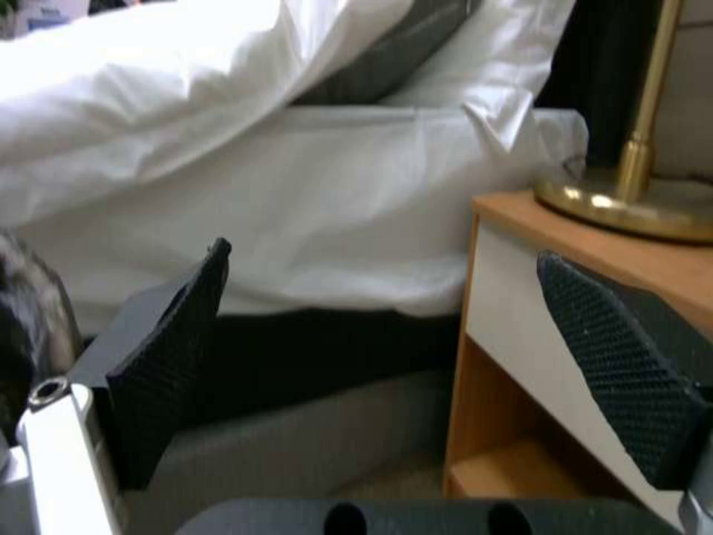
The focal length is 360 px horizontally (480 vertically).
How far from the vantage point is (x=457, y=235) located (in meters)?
0.532

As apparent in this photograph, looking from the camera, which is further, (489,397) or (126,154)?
(489,397)

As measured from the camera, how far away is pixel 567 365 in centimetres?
39.1

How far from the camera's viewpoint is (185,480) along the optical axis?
513mm

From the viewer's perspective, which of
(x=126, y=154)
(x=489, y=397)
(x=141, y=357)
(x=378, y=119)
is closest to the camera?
(x=141, y=357)

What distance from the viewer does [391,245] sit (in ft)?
1.637

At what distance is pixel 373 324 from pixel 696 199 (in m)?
0.404

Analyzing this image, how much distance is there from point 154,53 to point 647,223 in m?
0.505

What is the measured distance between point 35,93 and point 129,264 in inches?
5.49

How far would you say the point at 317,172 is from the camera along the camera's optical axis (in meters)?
0.446

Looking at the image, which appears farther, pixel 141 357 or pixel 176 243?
pixel 176 243

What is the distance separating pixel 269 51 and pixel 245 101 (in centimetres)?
4.6

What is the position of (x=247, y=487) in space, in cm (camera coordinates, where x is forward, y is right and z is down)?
(56.5, -17.3, 26.0)

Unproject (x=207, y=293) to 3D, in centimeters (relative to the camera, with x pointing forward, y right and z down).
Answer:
(10.9, -4.6, 0.6)

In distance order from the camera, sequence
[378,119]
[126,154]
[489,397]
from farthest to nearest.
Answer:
[489,397], [378,119], [126,154]

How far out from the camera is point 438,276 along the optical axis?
1.761 feet

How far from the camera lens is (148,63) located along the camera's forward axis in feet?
1.108

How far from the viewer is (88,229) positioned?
353 millimetres

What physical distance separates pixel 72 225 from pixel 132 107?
0.342ft

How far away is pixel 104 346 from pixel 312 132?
0.381m

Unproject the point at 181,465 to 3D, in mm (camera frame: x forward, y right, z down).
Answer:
(504, -248, 209)

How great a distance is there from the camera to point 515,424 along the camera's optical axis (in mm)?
638

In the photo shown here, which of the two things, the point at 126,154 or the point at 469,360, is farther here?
the point at 469,360
